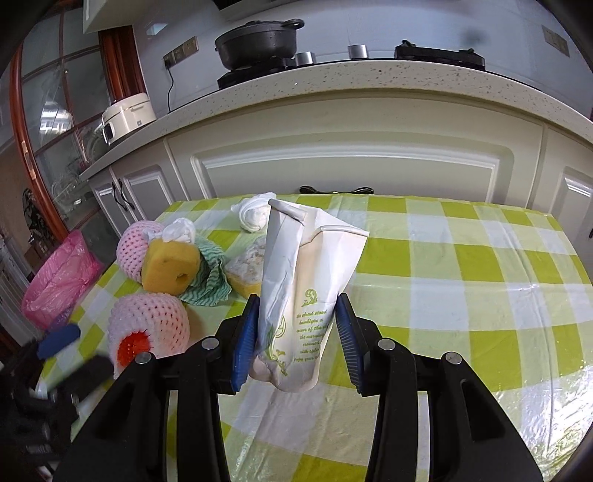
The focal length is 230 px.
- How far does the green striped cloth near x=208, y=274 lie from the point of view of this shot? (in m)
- It's about 0.227 metres away.
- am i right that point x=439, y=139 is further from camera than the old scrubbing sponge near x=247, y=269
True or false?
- true
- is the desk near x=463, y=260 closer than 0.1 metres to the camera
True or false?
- false
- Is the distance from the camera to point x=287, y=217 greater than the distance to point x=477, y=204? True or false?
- false
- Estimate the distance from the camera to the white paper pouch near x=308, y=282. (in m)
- Looks like 0.099 metres.
